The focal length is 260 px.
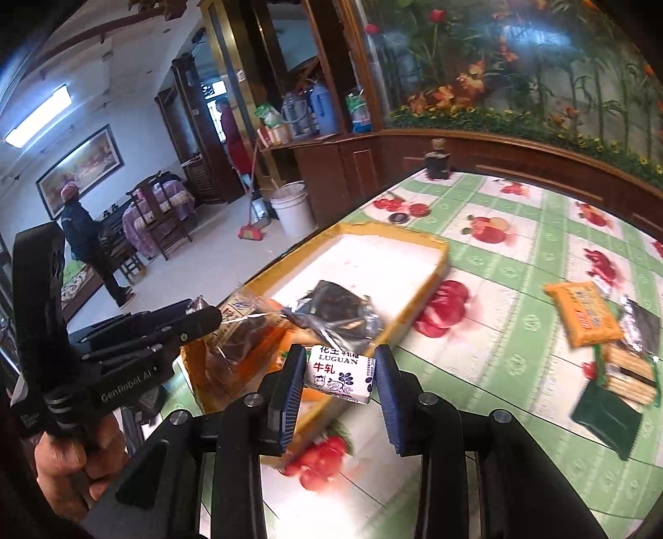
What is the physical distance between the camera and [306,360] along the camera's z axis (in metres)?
0.114

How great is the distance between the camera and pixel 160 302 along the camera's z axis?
74.15 inches

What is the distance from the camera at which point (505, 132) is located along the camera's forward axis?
0.826 meters

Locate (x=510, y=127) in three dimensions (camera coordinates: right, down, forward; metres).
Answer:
(0.788, -0.724, 0.800)

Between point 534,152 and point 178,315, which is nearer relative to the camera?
point 178,315

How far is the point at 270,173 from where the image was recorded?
201.5 cm

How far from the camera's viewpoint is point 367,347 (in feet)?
0.644

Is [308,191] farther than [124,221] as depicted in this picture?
No

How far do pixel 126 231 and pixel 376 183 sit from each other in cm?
304.4

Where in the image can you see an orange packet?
[584,313]

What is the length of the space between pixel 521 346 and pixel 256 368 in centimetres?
27.1

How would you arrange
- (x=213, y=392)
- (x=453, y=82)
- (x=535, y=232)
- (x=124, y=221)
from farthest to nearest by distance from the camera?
(x=124, y=221) > (x=453, y=82) > (x=535, y=232) > (x=213, y=392)

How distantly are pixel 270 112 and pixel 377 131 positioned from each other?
90.6 centimetres

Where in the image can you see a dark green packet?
[605,419]

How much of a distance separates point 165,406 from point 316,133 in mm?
1706

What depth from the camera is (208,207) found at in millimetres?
3655

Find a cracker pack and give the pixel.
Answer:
[630, 369]

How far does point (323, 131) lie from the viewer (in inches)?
56.49

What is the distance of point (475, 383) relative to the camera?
0.621ft

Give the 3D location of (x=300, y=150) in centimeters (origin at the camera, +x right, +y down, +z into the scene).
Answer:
(-25.0, -89.1, 150.2)
